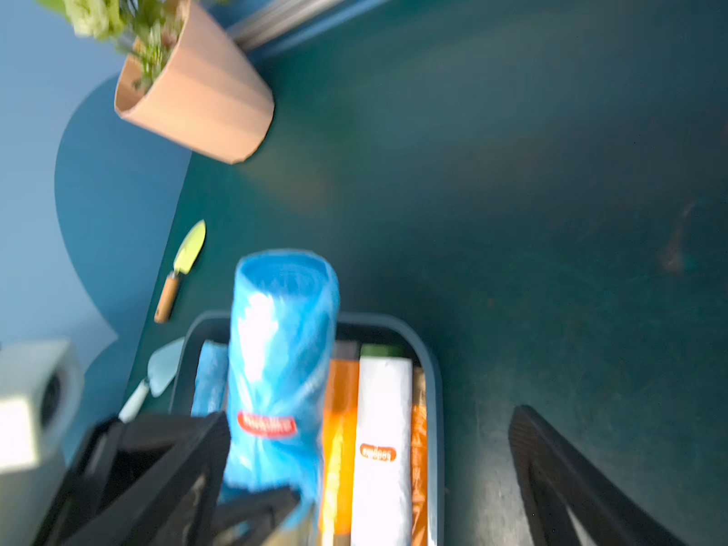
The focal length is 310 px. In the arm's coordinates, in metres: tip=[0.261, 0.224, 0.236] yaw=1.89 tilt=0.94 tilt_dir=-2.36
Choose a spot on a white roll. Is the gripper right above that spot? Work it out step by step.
White roll: at (381, 465)
Where the gripper would land: (493, 400)
Error right in the picture ≈ -0.068 m
Error up in the picture ≈ -0.040 m
Picture right, in the arm's axes = (cos(yaw), sin(yaw)) = (cos(1.89), sin(1.89)) = (-0.314, 0.949)
Picture up, in the arm's axes = (-sin(yaw), cos(yaw)) = (-0.949, -0.314)
Move = error right * picture right + error up * picture up = -0.068 * (-0.314, 0.949) + (-0.040) * (-0.949, -0.314) = (0.059, -0.052) m
Target = tip + move = (0.261, 0.224) + (0.059, -0.052) = (0.320, 0.172) m
Distance to move = sqrt(0.059^2 + (-0.052)^2) = 0.079 m
Lined up (within 0.02 m)? 0.079 >= 0.02, so no
